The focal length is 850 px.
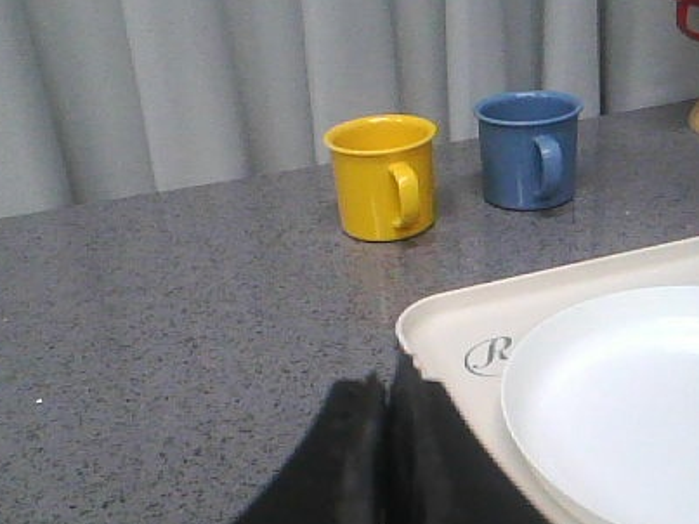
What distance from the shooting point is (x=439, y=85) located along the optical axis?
2.471ft

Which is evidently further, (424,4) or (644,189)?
(424,4)

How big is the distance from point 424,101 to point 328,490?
0.691m

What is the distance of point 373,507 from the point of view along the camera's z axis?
0.305 ft

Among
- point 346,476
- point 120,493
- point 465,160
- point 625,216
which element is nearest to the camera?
point 346,476

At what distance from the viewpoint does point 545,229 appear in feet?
1.886

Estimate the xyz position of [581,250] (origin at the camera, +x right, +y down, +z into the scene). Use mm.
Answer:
(149, -7, 540)

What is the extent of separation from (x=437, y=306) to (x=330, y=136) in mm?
171

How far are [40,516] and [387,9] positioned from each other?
0.494 m

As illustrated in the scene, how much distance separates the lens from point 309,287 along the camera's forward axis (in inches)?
21.02

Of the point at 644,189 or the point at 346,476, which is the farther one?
the point at 644,189

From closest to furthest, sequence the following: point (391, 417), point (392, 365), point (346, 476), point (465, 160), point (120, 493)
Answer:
1. point (346, 476)
2. point (391, 417)
3. point (120, 493)
4. point (392, 365)
5. point (465, 160)

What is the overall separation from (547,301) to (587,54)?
1.186 ft

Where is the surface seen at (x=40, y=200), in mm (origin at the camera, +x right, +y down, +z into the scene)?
(-245, -49, 694)

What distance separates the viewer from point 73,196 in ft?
2.345

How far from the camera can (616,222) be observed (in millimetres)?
571

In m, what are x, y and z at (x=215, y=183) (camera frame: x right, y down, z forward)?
(-0.112, -0.067, 0.723)

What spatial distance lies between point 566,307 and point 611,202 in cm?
16.3

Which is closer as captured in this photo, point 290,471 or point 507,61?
point 290,471

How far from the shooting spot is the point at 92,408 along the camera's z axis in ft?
1.441

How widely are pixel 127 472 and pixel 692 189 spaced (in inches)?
17.16

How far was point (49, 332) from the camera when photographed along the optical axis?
51.9cm

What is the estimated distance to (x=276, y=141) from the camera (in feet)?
2.409
